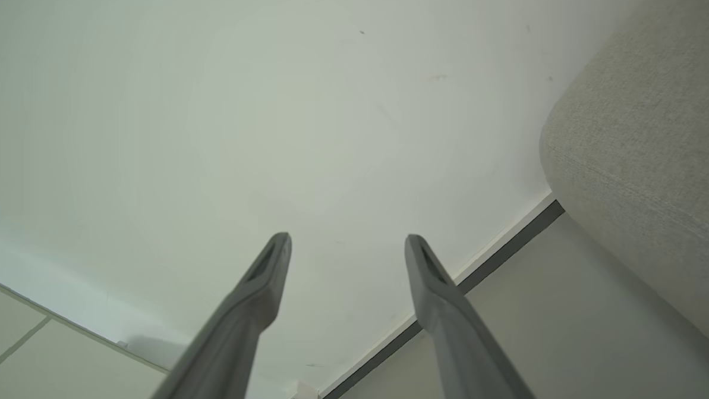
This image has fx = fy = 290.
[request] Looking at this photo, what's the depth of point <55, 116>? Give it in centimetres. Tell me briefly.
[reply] That's 64.3 centimeters.
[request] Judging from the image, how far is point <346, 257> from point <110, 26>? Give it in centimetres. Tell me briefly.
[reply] 70.1 centimeters or so.
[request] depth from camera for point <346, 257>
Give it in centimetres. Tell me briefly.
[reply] Looks like 75.8 centimeters.
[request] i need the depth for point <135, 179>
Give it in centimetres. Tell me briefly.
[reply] It's 69.8 centimeters away.
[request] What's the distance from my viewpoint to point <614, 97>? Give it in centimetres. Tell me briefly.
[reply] I'd estimate 27.9 centimeters.
